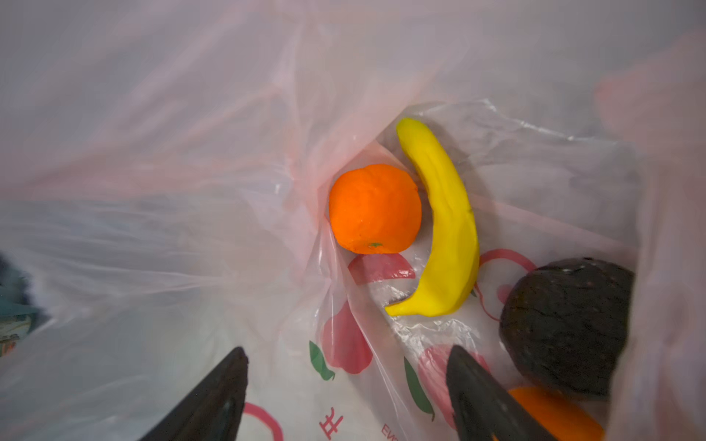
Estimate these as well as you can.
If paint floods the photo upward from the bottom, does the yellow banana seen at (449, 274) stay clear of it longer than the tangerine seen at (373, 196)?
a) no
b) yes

a

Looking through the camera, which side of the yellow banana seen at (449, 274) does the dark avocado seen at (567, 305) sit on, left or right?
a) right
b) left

a

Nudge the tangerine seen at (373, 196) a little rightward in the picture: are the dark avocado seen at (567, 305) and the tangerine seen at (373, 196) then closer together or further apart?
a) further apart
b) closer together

b

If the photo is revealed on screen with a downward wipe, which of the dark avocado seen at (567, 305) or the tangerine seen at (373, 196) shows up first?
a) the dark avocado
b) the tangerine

b

